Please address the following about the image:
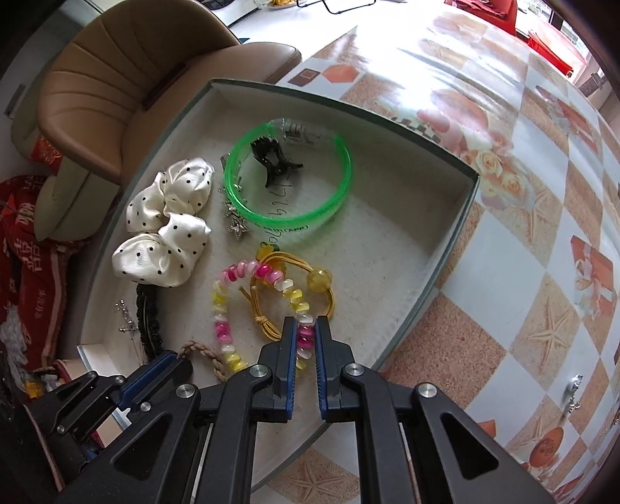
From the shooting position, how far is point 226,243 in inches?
5.94

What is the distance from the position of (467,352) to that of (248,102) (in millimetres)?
231

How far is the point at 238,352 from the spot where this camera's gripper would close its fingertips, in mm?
48

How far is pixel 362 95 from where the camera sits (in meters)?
0.149

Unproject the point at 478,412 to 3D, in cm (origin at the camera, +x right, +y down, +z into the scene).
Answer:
(11.3, 9.6, 10.0)

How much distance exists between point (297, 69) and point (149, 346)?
0.273 m

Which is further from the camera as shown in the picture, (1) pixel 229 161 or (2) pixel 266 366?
(1) pixel 229 161

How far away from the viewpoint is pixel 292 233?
14.1cm

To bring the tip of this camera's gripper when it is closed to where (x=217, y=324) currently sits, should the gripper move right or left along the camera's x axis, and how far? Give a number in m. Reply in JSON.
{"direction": "left", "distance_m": 0.056}

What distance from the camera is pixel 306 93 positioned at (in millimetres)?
119

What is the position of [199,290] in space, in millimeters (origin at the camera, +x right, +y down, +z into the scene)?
(-71, 18, 152)

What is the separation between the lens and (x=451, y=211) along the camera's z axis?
0.386 ft

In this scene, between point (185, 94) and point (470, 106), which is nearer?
point (470, 106)

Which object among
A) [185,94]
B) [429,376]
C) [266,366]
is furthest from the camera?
[185,94]

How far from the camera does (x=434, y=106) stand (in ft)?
0.438

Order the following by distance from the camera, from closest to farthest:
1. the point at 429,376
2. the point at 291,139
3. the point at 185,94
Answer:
1. the point at 429,376
2. the point at 291,139
3. the point at 185,94

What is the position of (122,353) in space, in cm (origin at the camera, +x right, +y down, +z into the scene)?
(-17.7, 8.7, 17.1)

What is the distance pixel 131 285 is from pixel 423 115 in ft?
0.911

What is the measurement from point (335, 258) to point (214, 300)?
0.259ft

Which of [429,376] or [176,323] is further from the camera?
[176,323]

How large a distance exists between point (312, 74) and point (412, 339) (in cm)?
22.3

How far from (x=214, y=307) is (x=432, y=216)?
14.5 centimetres

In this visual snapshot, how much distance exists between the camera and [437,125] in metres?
0.132

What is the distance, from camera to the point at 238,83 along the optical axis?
0.137 metres

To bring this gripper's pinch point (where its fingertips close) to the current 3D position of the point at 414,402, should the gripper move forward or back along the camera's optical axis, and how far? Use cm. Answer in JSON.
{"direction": "back", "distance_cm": 6.6}

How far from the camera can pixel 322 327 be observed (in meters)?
0.110

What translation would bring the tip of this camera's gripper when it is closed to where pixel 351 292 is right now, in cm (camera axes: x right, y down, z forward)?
(2.5, -2.1, 0.0)
